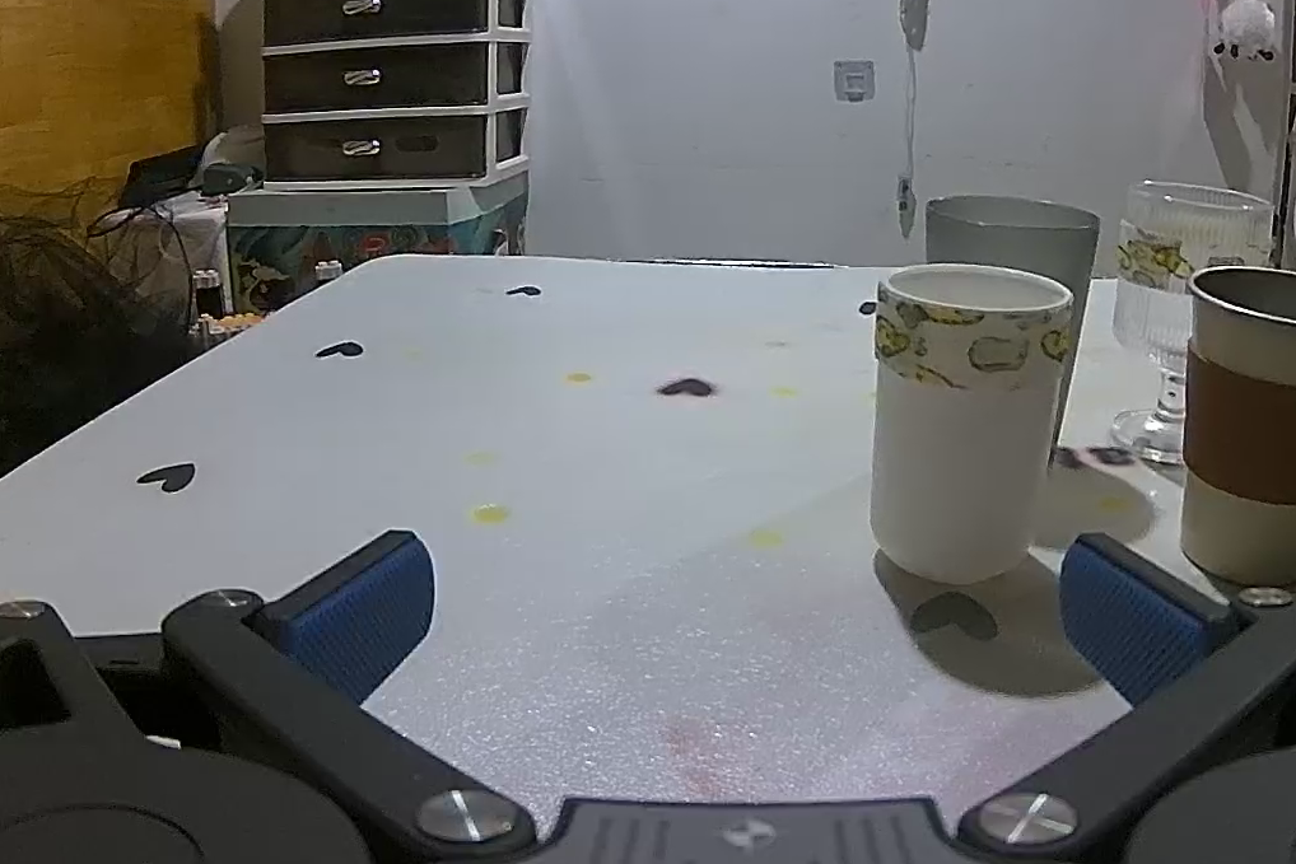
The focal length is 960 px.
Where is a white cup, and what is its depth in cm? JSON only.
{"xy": [972, 341], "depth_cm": 28.5}
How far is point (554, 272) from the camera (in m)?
0.734
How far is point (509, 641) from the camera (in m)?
0.285
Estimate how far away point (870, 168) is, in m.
1.346
